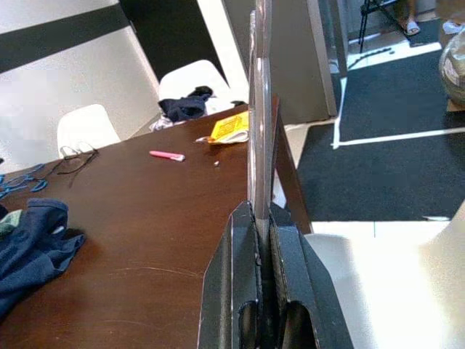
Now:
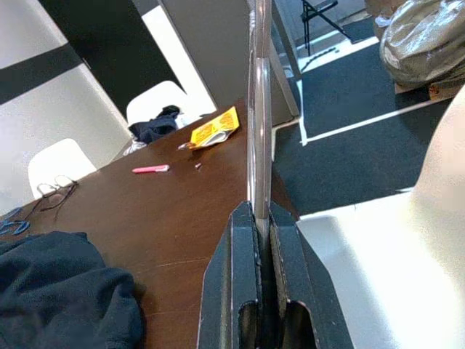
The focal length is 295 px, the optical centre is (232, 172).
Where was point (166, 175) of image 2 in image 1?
[181, 165]
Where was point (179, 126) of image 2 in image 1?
[207, 111]
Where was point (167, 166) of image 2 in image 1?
[182, 156]
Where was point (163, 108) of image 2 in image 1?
[196, 88]
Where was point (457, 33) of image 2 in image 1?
out of view
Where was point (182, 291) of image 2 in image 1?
[161, 306]
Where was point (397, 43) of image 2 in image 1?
[461, 56]
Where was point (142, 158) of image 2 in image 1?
[162, 139]
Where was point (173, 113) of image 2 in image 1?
[205, 94]
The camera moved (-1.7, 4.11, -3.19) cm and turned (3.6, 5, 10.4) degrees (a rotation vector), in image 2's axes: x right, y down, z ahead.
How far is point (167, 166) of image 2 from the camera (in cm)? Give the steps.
Same point in image 1: (182, 156)
Lens distortion: small
With the camera's turn undone = (182, 156) rotated by (-3.6, -5, -10.4) degrees = (155, 186)
Shift in y = 186 - 166 = 20 px
Pixels from centre = 186 - 172 = 14 px
Depth = (focal length · move down - pixels from centre · move ahead) / shift = (295 · 4.11 - 14 · (-3.19)) / 20 = (1212.45 - (-44.66)) / 20 = 1257.11 / 20 = 62.9 cm
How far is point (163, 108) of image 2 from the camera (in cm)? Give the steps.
Same point in image 1: (196, 88)
Lens distortion: small
With the camera's turn undone = (196, 88) rotated by (-3.6, -5, -10.4) degrees = (157, 117)
Shift in y = 117 - 108 = 9 px, too small to triangulate
Depth ≈ 122.6 cm
